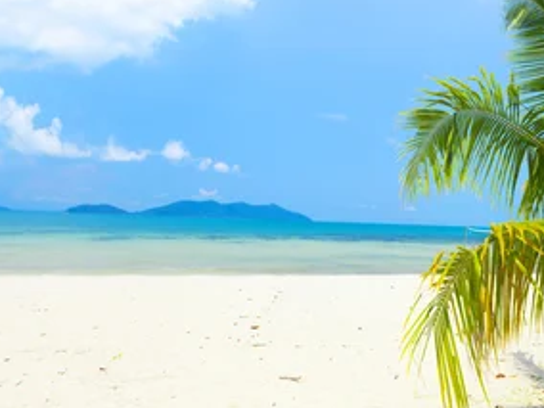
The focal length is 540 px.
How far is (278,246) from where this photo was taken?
121 feet

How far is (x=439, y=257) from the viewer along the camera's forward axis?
3.31 metres

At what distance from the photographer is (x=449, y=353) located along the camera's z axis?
3050 mm

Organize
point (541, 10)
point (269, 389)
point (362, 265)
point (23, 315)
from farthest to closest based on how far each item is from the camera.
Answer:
point (362, 265), point (23, 315), point (269, 389), point (541, 10)

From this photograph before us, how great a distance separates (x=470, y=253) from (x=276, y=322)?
21.6ft

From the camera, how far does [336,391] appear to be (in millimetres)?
5994

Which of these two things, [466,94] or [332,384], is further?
[332,384]

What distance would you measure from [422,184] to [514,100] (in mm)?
1145

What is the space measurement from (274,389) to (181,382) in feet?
3.68

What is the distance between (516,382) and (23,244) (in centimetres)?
3194

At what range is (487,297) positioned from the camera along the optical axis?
320cm

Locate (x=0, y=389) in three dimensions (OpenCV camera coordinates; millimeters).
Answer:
(-2955, 2021, 6282)

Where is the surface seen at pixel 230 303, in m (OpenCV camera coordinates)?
(-0.80, 2.00, 11.25)

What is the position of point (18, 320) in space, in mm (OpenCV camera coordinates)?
(-4279, 1957, 9619)

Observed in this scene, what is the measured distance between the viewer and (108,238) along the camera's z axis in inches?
1605

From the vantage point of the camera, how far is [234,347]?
26.0 feet

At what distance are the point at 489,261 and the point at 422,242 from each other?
47292 millimetres

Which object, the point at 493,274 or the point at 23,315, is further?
the point at 23,315

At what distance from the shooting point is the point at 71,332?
883 centimetres

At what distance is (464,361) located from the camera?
6.74 m

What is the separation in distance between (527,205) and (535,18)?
1.73 m

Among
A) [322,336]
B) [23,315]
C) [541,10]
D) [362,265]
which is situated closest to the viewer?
[541,10]

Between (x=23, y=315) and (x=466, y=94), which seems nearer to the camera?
(x=466, y=94)
